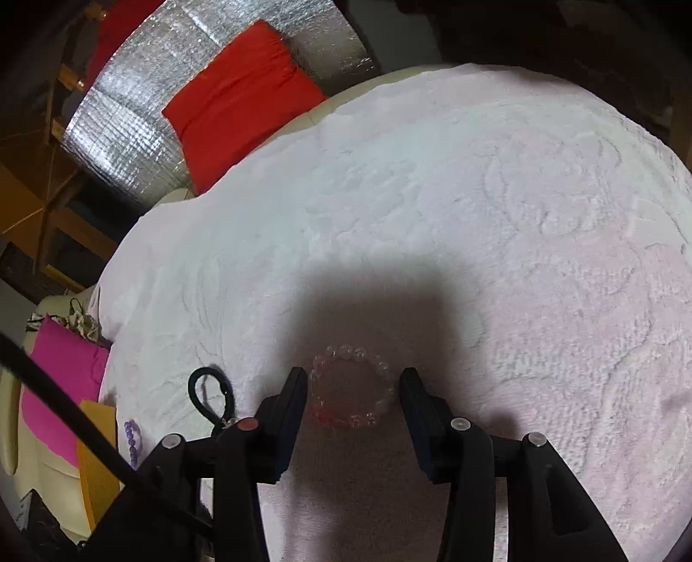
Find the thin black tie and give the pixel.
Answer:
[212,396]

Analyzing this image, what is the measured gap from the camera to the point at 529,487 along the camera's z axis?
0.046 meters

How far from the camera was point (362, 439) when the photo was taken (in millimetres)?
111

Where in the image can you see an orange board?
(97,458)

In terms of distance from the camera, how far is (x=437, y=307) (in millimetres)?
123

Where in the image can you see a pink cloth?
(65, 381)

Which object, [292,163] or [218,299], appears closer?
[218,299]

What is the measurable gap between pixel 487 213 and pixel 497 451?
11.9 cm

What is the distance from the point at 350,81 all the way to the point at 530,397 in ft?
2.914

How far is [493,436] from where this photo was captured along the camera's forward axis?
74 millimetres

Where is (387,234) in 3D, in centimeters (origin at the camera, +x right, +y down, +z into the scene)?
(2.2, -4.2, 15.4)

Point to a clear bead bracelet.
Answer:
(353, 391)

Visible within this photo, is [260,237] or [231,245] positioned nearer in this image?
[260,237]

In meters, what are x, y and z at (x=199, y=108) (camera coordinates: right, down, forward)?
(-0.411, -0.534, 0.485)

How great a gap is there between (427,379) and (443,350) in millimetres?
15

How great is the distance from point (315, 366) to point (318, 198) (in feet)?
0.441

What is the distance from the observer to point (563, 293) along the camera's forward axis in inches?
3.62

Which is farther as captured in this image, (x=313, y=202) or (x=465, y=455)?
(x=313, y=202)

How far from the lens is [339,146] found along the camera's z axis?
228mm

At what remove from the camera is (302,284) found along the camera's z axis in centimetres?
16.9

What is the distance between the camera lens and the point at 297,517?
0.340 ft
